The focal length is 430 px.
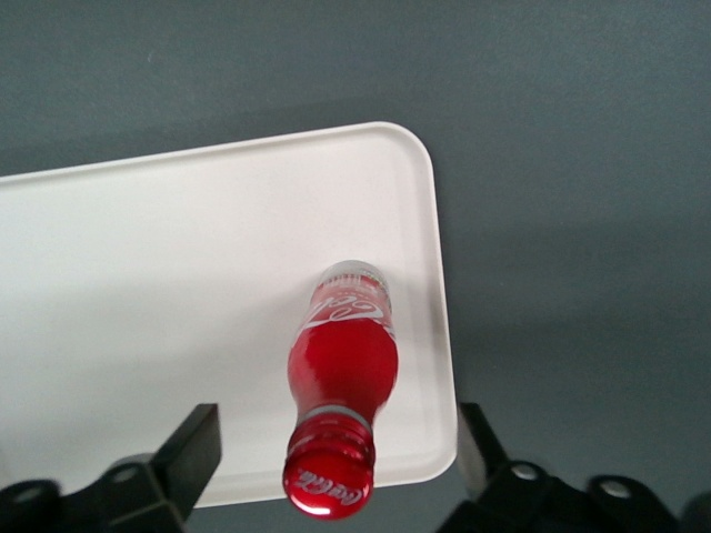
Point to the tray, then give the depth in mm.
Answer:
[133, 289], 305 mm

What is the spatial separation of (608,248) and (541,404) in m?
0.13

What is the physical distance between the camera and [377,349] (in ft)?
0.61

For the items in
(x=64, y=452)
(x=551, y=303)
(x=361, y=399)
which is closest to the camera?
(x=361, y=399)

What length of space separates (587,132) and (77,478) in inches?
18.15

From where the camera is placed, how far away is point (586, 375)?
324 millimetres

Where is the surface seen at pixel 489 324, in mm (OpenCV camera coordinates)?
(95, 43, 315)

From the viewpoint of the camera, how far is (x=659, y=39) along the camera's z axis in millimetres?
274

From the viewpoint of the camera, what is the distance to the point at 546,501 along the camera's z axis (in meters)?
0.09

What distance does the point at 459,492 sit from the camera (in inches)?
13.63

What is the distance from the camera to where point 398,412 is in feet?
1.07

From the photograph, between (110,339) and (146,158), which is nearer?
(146,158)

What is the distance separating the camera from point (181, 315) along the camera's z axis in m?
0.31

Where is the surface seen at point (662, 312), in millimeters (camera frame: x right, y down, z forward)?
(224, 34, 314)

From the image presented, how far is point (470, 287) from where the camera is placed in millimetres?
309

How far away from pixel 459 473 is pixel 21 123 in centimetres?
40.6

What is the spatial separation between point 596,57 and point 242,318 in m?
0.30

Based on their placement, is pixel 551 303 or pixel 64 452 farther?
pixel 64 452
